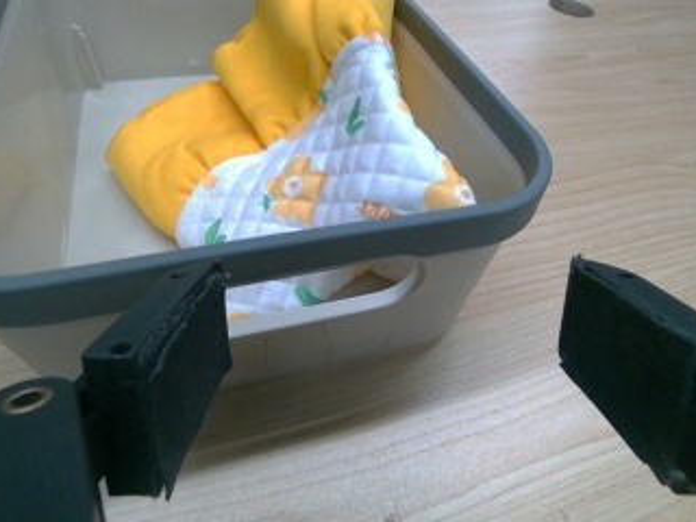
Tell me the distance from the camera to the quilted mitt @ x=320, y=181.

0.195 m

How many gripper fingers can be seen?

Two

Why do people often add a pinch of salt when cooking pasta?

Salting the water seasons the pasta as it cooks.

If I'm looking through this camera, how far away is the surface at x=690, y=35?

0.486 m

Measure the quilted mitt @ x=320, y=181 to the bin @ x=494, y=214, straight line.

0.081 m

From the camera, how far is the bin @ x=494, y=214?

0.137 m

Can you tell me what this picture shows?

A robot gripper's black fingers are in front of a pale plastic bin with a grey rim, which holds a yellow and white quilted cloth item with a floral print, on a wooden surface.

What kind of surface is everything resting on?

A light wood-grain surface

